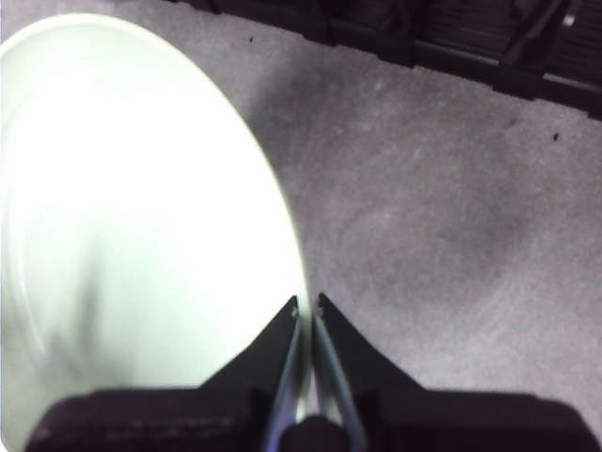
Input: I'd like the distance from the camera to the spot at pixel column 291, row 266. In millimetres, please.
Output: 127 mm
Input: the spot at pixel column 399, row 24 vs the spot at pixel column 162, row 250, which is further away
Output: The spot at pixel column 399, row 24
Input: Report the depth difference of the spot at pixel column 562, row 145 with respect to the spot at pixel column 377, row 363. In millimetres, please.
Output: 151 mm
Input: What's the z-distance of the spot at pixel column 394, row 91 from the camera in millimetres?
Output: 278 mm
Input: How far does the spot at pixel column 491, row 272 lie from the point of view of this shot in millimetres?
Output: 251 mm
